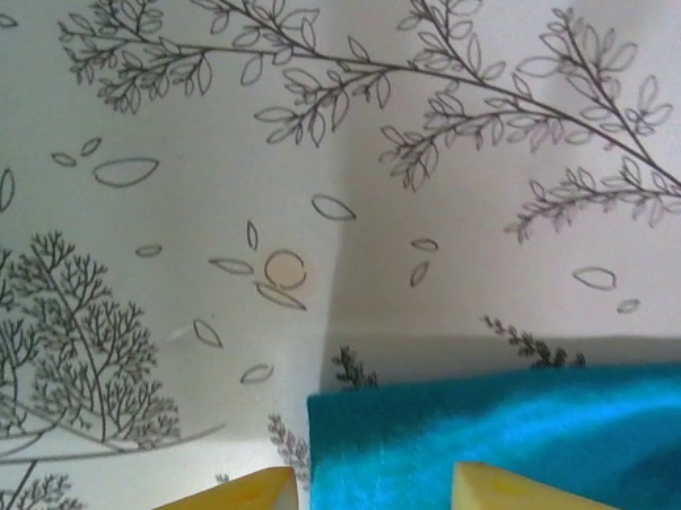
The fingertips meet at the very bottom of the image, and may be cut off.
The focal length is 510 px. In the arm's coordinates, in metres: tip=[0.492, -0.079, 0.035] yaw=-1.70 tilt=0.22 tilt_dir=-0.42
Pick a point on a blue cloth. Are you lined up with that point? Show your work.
Blue cloth: pixel (675, 446)
Where the gripper would land: (372, 464)
Offset right in the image: about 0.063 m
Offset up in the image: about 0.001 m
Image right, in the arm's axes = (cos(yaw), sin(yaw)) = (cos(-1.70), sin(-1.70)) = (-0.129, -0.992)
Image up, in the arm's axes = (-sin(yaw), cos(yaw)) = (0.992, -0.129)
Move = offset right * image right + offset up * image up = 0.063 * (-0.129, -0.992) + 0.001 * (0.992, -0.129) = (-0.007, -0.063) m
New position = tip + move = (0.492, -0.079) + (-0.007, -0.063) = (0.485, -0.142) m
Length of the move = sqrt((-0.007)^2 + (-0.063)^2) = 0.063 m
Lined up (within 0.02 m)? 0.063 >= 0.02, so no
